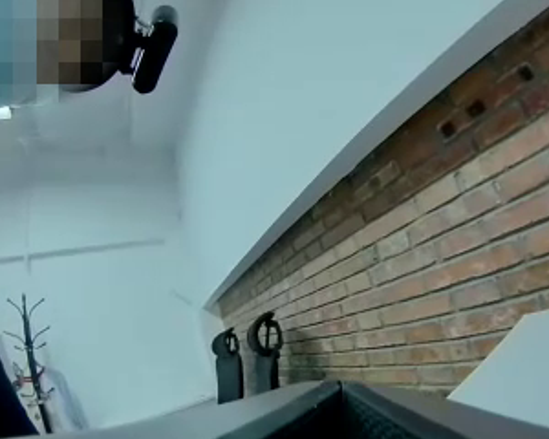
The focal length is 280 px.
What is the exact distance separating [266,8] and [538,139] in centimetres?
104.4

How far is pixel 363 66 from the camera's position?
543 mm

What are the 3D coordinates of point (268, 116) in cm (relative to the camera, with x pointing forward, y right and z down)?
(96.6, -3.0, -36.3)

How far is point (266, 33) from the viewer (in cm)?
96.5

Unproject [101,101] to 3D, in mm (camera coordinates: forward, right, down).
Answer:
(2216, -1501, -1006)

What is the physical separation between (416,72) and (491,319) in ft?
1.668

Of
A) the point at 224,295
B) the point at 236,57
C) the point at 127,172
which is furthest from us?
the point at 127,172

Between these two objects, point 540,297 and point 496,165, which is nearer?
point 540,297

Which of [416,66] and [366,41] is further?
[366,41]

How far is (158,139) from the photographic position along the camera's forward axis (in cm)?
279.3

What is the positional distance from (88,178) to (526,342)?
3199mm

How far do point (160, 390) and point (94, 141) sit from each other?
2.371 m

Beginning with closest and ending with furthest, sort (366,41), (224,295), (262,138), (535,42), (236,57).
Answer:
(535,42), (366,41), (262,138), (236,57), (224,295)

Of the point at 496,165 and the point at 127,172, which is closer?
the point at 496,165

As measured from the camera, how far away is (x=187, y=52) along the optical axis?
6.359 feet

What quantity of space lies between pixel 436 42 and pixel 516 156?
0.252 meters

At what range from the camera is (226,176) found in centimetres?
142.3

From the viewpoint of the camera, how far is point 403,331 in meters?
0.636

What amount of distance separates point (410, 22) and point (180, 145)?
2554mm

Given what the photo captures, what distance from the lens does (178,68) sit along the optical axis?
2.066 meters

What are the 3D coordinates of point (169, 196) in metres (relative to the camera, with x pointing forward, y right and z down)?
(2.794, -1.054, -0.234)

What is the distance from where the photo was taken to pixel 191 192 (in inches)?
89.29

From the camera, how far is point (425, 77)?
0.429 meters
